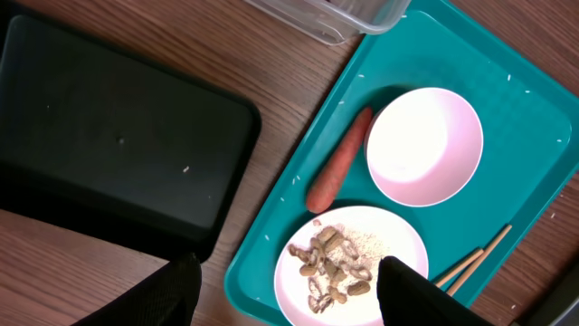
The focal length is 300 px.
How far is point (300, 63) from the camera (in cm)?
31.0
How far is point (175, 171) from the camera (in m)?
0.32
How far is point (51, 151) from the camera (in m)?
0.31
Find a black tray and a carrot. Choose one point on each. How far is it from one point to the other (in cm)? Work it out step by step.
Black tray: pixel (129, 139), depth ≈ 31.1 cm
Carrot: pixel (327, 186), depth ≈ 31.5 cm
Difference in the image plane ≈ 21.6 cm
Depth difference = 31.5 - 31.1 = 0.4 cm
Straight-line distance = sqrt(difference in the image plane^2 + depth difference^2) = sqrt(21.6^2 + 0.4^2) = 21.6 cm
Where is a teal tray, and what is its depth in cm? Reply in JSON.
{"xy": [437, 51], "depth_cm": 31.6}
